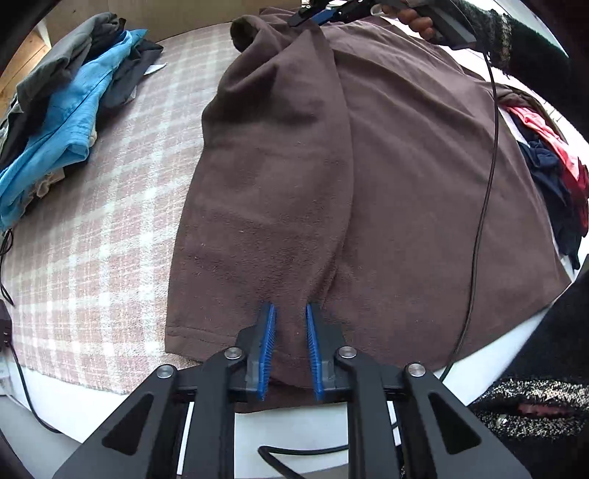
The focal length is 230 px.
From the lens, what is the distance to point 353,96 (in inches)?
7.00

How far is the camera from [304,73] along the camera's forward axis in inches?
6.52

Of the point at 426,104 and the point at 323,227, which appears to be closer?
the point at 323,227

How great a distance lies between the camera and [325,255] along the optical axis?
0.13 metres

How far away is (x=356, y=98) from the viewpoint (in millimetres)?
177

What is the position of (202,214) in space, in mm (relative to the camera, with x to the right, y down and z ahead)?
(-58, -22, 137)

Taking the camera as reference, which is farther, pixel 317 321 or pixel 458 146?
pixel 458 146

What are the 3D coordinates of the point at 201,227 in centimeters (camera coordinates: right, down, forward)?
(-5.7, -1.3, 13.5)

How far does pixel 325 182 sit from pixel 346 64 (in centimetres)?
18.4

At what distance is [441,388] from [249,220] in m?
0.13

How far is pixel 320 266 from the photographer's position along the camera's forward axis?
12.6 centimetres

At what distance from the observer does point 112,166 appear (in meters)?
0.19

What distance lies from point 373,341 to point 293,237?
0.269 feet

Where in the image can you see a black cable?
(487, 191)

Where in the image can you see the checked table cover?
[103,228]

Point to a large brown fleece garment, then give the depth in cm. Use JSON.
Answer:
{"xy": [387, 165], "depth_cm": 15.7}

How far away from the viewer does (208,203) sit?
0.14 metres

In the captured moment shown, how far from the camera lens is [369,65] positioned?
19.0 centimetres

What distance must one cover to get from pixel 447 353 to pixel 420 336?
37 millimetres

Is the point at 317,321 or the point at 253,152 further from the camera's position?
the point at 253,152
